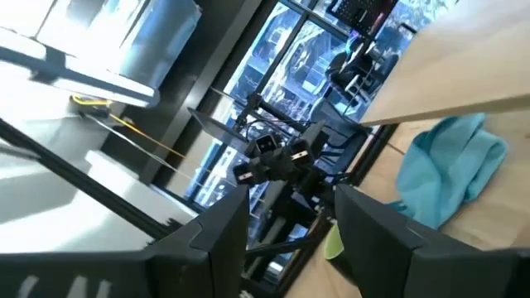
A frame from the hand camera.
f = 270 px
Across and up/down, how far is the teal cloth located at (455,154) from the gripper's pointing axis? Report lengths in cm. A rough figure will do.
Right 26 cm, then down 9 cm
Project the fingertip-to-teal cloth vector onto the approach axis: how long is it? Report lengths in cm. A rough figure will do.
27 cm
